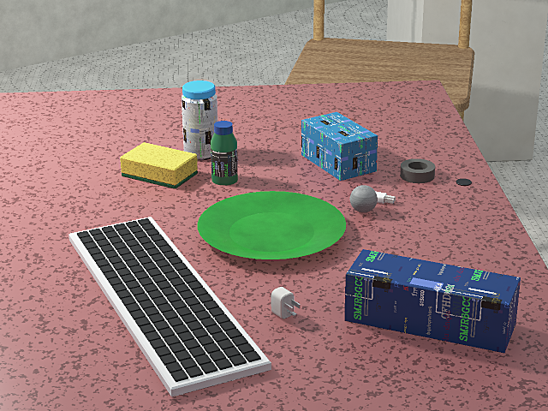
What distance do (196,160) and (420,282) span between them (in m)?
0.578

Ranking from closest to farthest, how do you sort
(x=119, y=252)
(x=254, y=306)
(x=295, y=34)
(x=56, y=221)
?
(x=254, y=306)
(x=119, y=252)
(x=56, y=221)
(x=295, y=34)

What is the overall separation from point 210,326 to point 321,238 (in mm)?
292

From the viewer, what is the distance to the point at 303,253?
1636mm

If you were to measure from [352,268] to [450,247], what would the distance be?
0.831 ft

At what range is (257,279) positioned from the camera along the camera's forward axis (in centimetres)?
160.0

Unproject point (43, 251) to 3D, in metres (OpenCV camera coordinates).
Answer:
(-0.338, 0.067, 1.677)

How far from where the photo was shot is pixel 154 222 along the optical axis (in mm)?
1728

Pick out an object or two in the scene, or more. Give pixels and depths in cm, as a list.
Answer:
- ball (363, 199): 175.7 cm
- plug (283, 303): 149.3 cm

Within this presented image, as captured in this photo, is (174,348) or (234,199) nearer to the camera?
(174,348)

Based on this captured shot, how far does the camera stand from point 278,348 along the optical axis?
1.444m

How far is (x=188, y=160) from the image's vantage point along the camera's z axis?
188.1cm

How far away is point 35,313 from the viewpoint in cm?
152.2

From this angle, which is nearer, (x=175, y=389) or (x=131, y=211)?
(x=175, y=389)

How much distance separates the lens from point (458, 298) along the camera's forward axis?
142.3cm

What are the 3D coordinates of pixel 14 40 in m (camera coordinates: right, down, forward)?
(-0.943, -0.600, 4.165)

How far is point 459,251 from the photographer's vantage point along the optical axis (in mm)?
1670

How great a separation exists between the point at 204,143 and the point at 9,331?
1.903 feet
